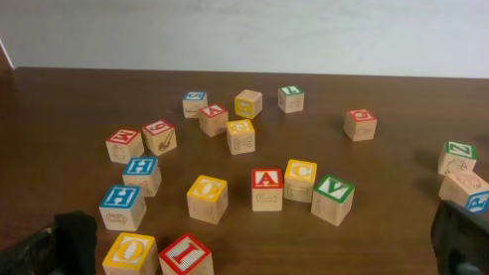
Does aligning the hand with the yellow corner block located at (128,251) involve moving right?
no
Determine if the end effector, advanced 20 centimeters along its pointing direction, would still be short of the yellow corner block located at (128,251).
no
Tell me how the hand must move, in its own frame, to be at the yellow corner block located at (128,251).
9.7 centimeters left, 13.5 centimeters down, 10.6 centimeters forward
